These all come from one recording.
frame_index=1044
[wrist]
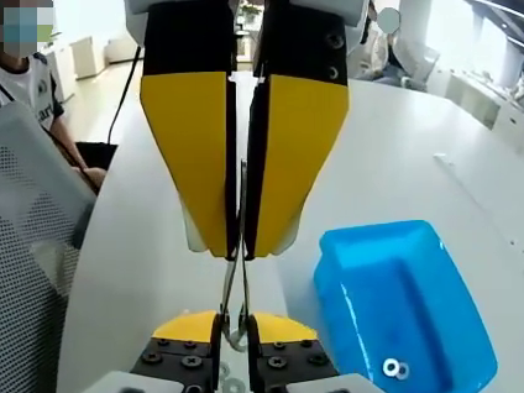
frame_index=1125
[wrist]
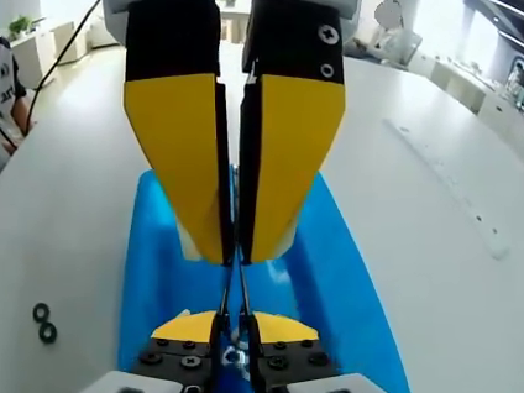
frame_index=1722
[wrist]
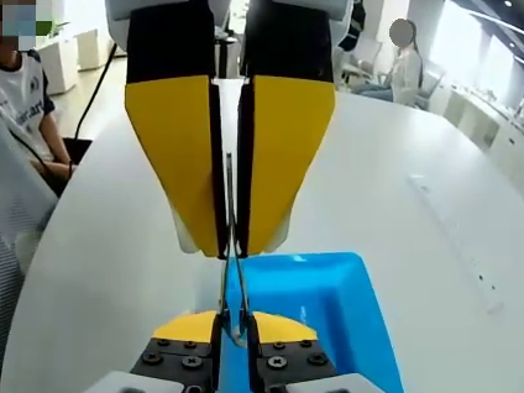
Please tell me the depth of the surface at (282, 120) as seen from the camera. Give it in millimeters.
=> Approximately 59 mm.
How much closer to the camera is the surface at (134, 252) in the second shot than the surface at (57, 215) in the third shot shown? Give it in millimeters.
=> 137 mm.
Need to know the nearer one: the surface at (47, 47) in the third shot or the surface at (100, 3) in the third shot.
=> The surface at (47, 47) in the third shot.
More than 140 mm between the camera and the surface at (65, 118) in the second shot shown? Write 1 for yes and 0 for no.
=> 1
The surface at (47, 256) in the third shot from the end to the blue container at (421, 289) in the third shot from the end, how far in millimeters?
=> Approximately 368 mm.
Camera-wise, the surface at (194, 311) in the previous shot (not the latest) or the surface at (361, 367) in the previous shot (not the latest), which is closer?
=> The surface at (361, 367) in the previous shot (not the latest).
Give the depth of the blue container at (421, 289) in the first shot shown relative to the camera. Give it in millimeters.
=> Approximately 208 mm.
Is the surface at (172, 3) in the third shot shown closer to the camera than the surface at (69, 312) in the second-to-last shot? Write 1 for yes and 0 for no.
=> 1
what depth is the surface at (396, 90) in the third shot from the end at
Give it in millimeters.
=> Approximately 771 mm.
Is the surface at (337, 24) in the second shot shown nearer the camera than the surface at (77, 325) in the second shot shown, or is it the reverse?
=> The surface at (337, 24) in the second shot shown.
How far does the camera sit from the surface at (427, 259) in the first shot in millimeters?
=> Approximately 209 mm.
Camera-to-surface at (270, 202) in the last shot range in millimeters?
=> Approximately 65 mm.
